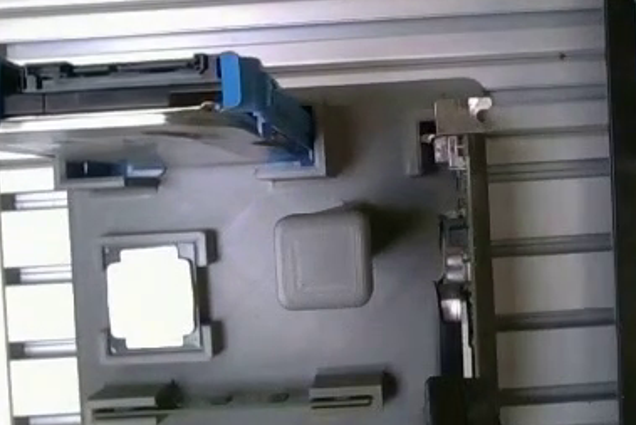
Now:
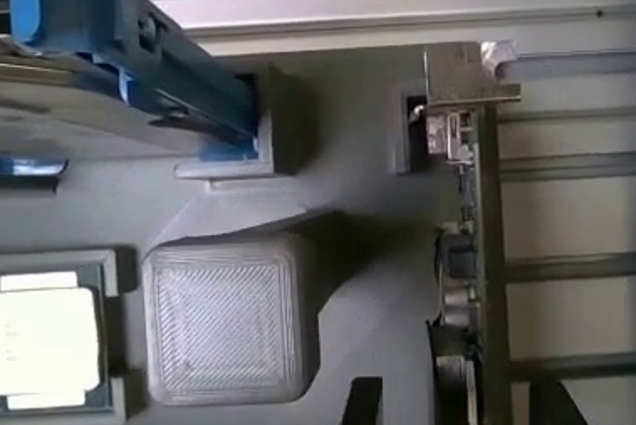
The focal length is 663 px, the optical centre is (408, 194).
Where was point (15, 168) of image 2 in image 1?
[128, 172]
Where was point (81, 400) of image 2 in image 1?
[180, 342]
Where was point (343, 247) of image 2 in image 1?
[370, 230]
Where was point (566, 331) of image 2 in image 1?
[536, 294]
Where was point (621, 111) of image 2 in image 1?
[577, 129]
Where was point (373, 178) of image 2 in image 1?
[393, 179]
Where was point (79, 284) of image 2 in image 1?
[179, 257]
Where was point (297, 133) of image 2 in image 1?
[338, 146]
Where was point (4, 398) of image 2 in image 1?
[123, 340]
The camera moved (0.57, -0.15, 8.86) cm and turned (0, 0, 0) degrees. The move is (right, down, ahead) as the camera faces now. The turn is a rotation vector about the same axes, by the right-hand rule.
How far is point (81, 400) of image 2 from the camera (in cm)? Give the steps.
Match in image 1: (180, 342)
Lens distortion: small
With the camera's turn undone = (180, 342) rotated by (0, 0, 0) degrees = (180, 342)
Disparity in x = 180 - 81 = 99 px
Pixels from centre = 180 - 408 = -228 px
Depth = (focal length · move right - pixels from centre · move ahead) / disparity = (663 · 0.57 - (-228) · 8.86) / 99 = (377.91 - (-2020.08)) / 99 = 2397.99 / 99 = 24.2 cm
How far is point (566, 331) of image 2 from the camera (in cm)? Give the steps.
Match in image 1: (536, 294)
Lens distortion: small
With the camera's turn undone = (536, 294) rotated by (0, 0, 0) degrees = (536, 294)
Disparity in y = 294 - 331 = -37 px
Pixels from centre = 294 - 194 = 100 px
Depth = (focal length · move down - pixels from centre · move ahead) / disparity = (663 · (-0.15) - 100 · 8.86) / (-37) = (-99.45 - 886) / (-37) = -985.45 / (-37) = 26.6 cm
